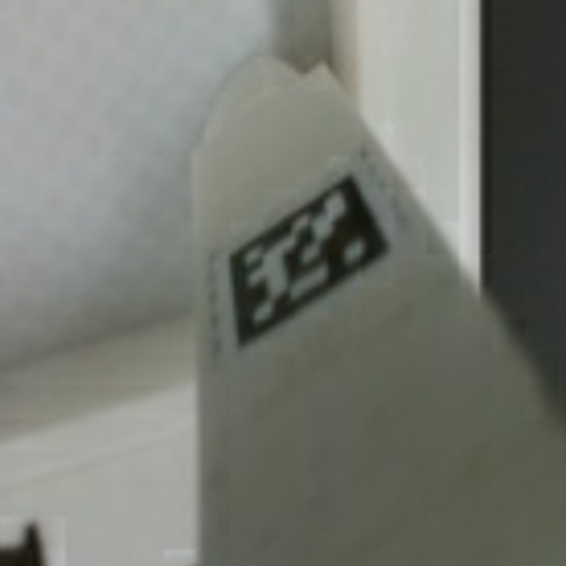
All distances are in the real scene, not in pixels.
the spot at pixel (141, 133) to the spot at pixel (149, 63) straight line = 0.4 in.
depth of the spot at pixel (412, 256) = 3.4 in.
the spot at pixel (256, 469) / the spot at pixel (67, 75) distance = 4.1 in.
